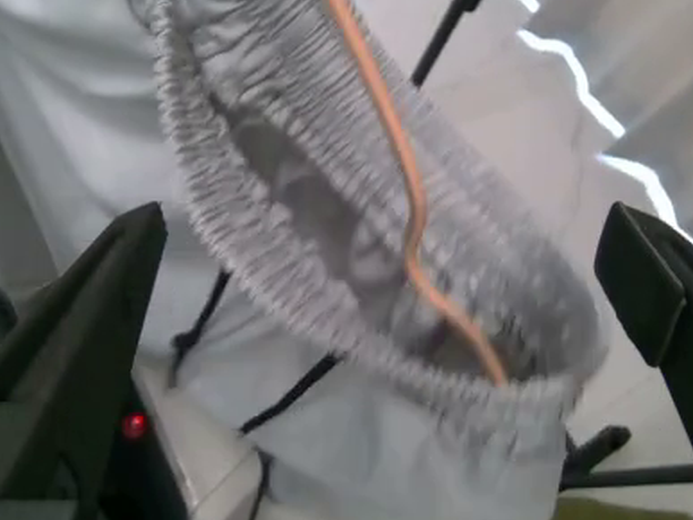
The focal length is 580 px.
(1) Find the depth of the point at [559, 207]. Measure in m.
Solution: Roughly 1.33 m from the viewpoint.
(2) How far away from the viewer does the point at [162, 390] sit, in m?
Solution: It's about 0.72 m away.
(3) hey which is further back, the point at [684, 52] or the point at [124, 488]
Solution: That's the point at [684, 52].
(4) How far does the camera sit from the point at [534, 165], in m?
Solution: Close to 1.36 m.
(5) i need the depth for the point at [690, 61]
Measure in m.
Solution: Its depth is about 1.21 m.
(6) At what distance from the camera does the point at [650, 406] appear, in m?
Solution: Around 1.19 m.
